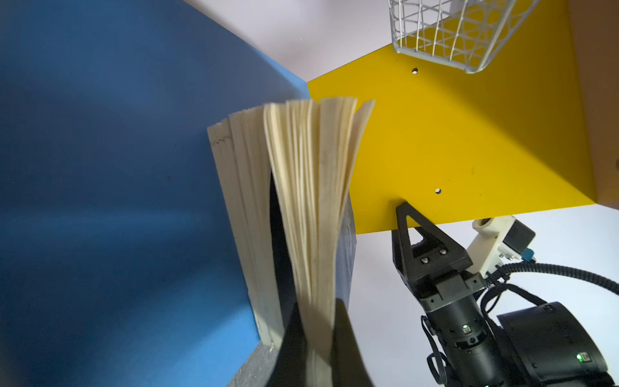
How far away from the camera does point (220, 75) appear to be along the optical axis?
120 mm

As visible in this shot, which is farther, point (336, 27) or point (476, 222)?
point (336, 27)

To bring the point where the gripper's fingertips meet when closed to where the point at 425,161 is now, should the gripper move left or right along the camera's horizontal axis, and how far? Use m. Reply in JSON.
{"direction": "right", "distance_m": 0.122}

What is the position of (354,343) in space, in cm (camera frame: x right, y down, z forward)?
(1.3, 4.5, 6.8)

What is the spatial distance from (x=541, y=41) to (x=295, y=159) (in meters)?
0.264

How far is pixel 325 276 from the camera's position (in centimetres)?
7.1

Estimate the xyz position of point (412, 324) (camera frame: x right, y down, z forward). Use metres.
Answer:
(0.264, 0.333, 0.578)

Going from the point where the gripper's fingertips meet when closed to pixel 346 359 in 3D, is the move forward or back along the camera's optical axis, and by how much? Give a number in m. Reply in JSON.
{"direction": "back", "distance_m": 0.032}

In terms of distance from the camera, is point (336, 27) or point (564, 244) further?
point (564, 244)

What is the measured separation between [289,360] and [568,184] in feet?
0.904

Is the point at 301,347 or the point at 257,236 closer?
the point at 301,347

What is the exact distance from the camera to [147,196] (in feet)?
0.255

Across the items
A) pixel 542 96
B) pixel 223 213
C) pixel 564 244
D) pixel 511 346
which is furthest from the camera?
pixel 564 244

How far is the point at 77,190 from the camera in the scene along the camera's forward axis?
62 mm

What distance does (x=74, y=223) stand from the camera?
62mm

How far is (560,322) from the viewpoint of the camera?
203mm

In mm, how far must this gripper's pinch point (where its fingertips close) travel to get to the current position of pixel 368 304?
596

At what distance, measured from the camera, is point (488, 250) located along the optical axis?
0.771 feet

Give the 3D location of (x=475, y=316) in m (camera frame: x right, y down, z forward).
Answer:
(0.166, 0.122, 0.224)

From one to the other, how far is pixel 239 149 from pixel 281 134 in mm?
28

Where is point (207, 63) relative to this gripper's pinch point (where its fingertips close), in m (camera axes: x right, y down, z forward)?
(-0.053, -0.111, 0.017)

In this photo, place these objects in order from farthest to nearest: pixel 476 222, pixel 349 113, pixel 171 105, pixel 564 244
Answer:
pixel 564 244, pixel 476 222, pixel 171 105, pixel 349 113

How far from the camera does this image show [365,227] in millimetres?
272

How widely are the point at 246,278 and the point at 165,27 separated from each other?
117mm

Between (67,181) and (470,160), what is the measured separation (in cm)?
28.0

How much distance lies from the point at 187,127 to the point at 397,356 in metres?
0.730

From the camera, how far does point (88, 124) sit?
64 millimetres
